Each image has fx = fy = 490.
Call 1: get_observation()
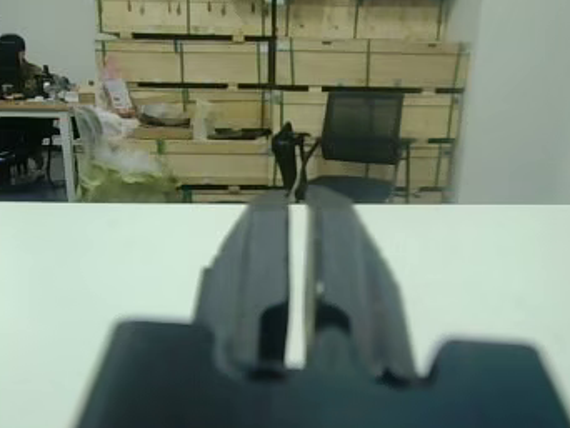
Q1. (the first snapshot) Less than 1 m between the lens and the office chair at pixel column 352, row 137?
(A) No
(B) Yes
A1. (A) No

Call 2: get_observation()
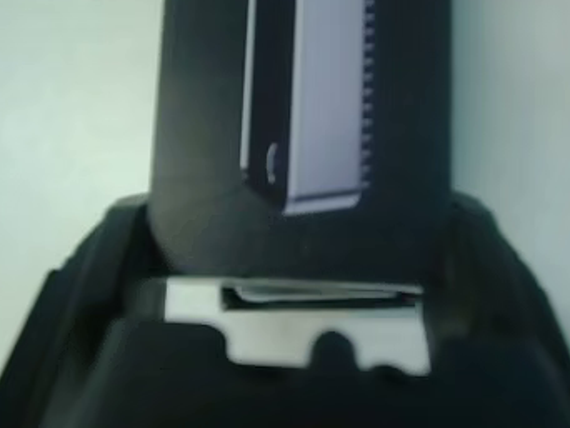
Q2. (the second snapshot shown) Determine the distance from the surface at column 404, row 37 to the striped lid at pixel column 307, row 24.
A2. 0.02 m.

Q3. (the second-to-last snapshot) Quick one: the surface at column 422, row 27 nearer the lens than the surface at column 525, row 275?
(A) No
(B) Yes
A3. (A) No

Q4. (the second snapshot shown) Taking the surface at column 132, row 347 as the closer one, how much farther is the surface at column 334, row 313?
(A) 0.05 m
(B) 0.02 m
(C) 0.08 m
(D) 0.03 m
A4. (C) 0.08 m

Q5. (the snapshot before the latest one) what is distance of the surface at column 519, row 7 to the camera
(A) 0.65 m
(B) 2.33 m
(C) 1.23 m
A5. (B) 2.33 m

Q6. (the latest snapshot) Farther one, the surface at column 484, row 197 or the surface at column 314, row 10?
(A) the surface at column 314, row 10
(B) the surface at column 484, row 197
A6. (B) the surface at column 484, row 197

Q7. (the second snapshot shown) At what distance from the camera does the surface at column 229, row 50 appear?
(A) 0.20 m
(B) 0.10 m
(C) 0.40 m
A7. (B) 0.10 m

